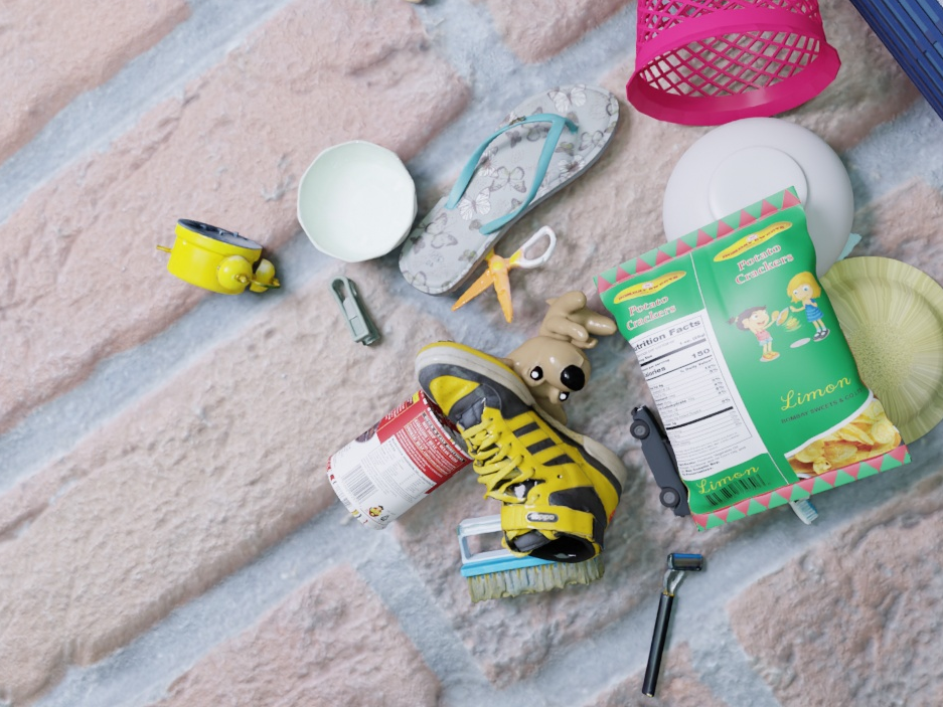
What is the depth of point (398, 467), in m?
0.839
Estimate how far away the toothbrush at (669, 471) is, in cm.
87.9
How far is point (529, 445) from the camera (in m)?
0.772
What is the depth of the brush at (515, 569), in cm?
88.2
